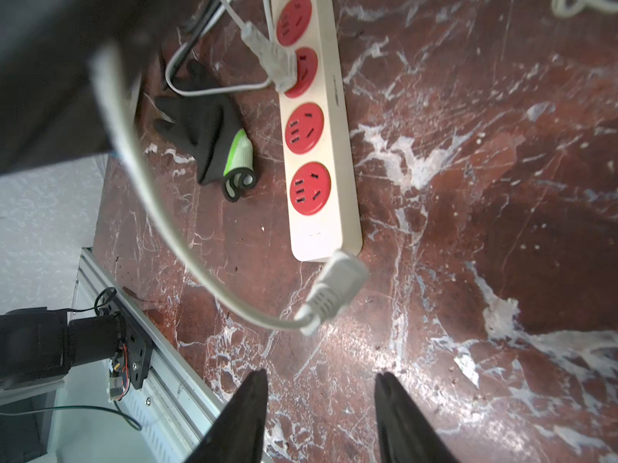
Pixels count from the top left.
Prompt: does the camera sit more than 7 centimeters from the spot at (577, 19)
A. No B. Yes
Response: B.

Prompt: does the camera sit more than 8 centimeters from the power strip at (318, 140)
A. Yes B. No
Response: A.

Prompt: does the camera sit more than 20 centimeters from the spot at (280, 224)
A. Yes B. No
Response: A.

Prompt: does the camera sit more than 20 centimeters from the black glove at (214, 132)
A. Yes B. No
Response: A.

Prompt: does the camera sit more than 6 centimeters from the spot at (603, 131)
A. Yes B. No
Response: A.

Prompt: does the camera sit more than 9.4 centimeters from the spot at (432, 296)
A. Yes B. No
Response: A.

